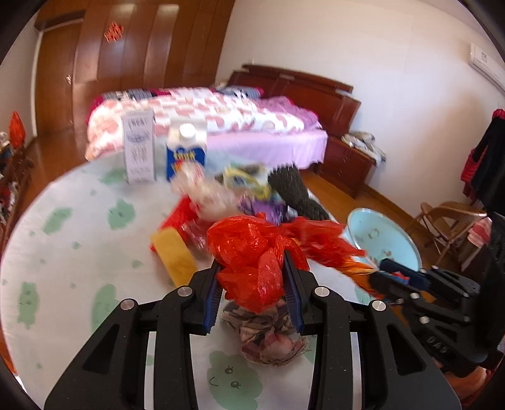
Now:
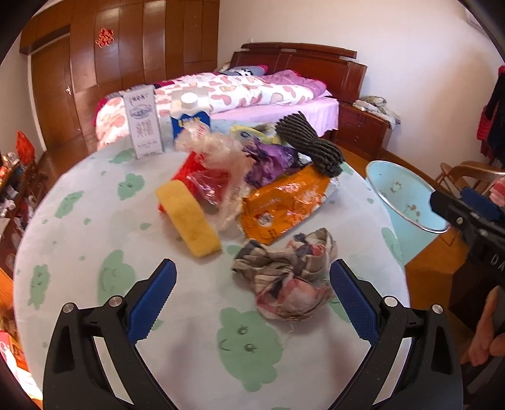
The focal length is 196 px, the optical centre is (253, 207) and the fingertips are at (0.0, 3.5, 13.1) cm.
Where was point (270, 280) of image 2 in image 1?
[254, 332]
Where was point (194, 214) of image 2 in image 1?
[188, 267]
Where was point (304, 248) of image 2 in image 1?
[285, 307]
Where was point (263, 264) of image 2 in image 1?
[248, 318]
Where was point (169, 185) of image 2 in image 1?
[165, 234]
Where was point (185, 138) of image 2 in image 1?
[181, 181]
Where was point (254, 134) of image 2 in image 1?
[248, 182]
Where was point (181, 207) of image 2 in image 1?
[176, 260]
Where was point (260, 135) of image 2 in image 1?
[252, 182]
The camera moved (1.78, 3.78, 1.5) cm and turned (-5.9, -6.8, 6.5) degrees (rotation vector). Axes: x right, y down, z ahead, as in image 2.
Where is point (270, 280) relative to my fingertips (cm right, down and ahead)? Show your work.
Same point in image 1: (254, 332)
Lens distortion: too large to triangulate
Depth by eye ≈ 13.1 cm
Right of the camera ≈ 1.2 cm
Down from the camera ≈ 5.2 cm
Offset = (right, down, depth) - fingertips = (1.2, 5.2, 13.1) - (0.0, 3.5, 13.1) = (1.2, 1.7, 0.0) cm
Would the fingertips close on that exact spot? maybe
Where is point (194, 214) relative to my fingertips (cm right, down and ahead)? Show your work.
Same point in image 1: (188, 267)
Lens distortion: too large to triangulate
Depth by eye ≈ 16.9 cm
Right of the camera = (x - centre x) * depth / focal length = (194 - 253) * 16.9 / 196 = -5.1 cm
Down from the camera = (y - centre y) * depth / focal length = (214 - 207) * 16.9 / 196 = 0.6 cm
Offset = (right, down, depth) - fingertips = (-5.1, 0.6, 16.9) - (0.0, 3.5, 13.1) = (-5.1, -2.9, 3.8) cm
Would the fingertips close on that exact spot? no
